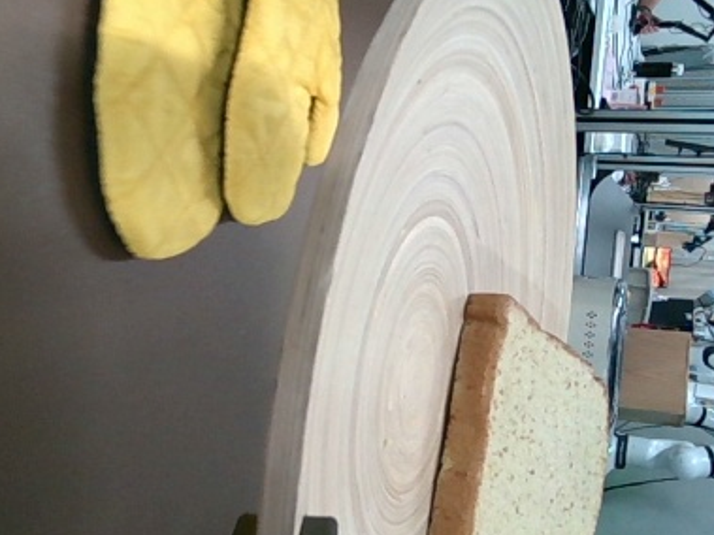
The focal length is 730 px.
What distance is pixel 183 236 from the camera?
1.175ft

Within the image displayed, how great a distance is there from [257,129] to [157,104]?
0.07 m

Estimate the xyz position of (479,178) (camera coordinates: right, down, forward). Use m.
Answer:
(0.043, -0.032, 0.261)

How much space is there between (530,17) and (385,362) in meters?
0.13

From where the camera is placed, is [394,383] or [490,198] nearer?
[394,383]

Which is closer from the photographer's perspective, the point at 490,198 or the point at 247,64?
the point at 490,198

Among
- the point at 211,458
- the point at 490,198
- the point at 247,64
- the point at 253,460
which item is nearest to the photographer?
the point at 490,198

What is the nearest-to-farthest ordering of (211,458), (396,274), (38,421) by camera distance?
(396,274), (38,421), (211,458)

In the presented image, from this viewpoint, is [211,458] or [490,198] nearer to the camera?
[490,198]

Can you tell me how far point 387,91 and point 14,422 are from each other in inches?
8.88

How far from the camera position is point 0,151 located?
27.5 cm

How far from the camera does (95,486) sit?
337 mm

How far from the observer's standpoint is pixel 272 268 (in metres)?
0.48

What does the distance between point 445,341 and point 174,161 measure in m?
0.16

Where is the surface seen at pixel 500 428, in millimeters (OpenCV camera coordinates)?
(56, 63, 287)

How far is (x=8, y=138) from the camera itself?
278mm

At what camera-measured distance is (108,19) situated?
302 millimetres

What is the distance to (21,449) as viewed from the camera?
0.29 meters

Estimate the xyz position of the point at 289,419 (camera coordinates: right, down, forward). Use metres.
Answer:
(-0.012, 0.026, 0.126)

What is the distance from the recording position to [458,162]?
0.24 metres

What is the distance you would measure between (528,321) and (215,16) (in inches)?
8.35

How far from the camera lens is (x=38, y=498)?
306 millimetres
